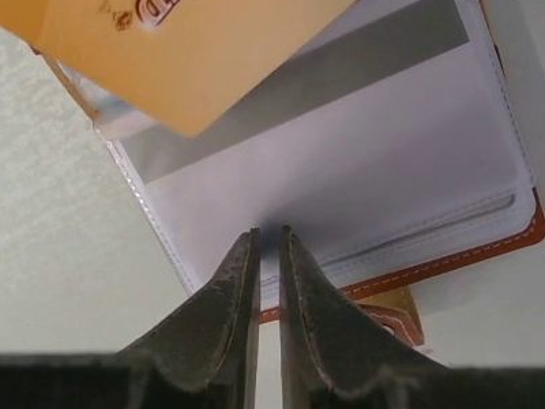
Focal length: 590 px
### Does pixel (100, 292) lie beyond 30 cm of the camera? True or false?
False.

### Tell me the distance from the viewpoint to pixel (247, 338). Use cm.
8.7 cm.

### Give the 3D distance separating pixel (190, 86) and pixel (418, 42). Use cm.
5.3 cm.

